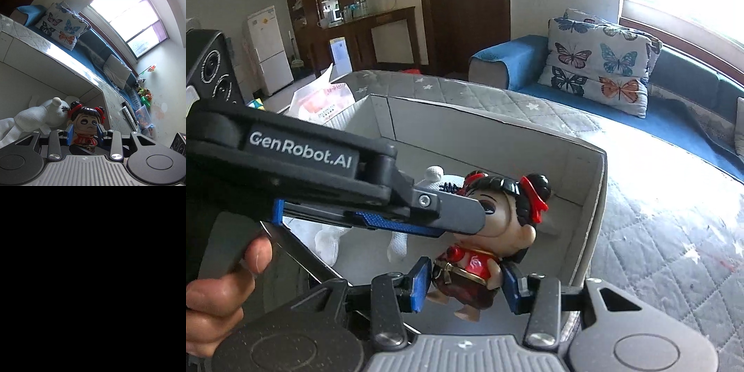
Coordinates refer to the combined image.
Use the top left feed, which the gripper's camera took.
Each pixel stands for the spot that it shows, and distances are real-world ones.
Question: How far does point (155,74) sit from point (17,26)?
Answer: They're about 8.7 ft apart.

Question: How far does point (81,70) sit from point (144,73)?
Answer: They're about 8.2 ft apart.

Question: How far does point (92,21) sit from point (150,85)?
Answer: They're about 6.3 ft apart.

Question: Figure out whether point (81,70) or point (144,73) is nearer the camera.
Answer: Point (81,70).

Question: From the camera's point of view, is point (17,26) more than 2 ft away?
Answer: no

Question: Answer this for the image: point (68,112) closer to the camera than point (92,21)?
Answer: yes

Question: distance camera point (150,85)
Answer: Close to 7.3 ft.

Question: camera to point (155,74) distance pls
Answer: It's about 7.3 ft away.

